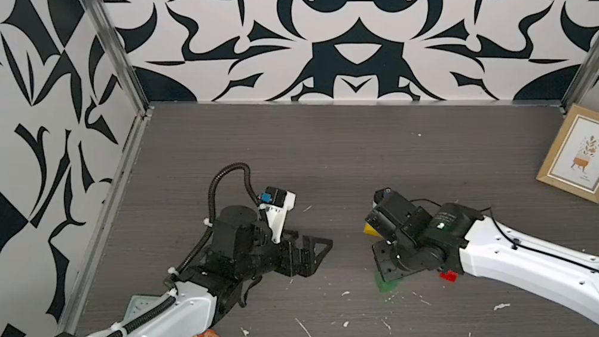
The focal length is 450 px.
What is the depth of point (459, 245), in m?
0.555
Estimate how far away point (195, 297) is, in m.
0.599
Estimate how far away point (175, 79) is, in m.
1.207
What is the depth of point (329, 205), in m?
1.028
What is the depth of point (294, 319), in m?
0.873
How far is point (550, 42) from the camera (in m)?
1.128
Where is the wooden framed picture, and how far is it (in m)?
(589, 154), 1.014 m
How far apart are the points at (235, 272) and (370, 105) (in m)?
0.678
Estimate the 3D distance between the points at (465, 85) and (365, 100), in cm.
27.3
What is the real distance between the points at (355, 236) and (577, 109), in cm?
56.0
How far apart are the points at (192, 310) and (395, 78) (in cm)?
82.2
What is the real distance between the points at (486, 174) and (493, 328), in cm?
36.3
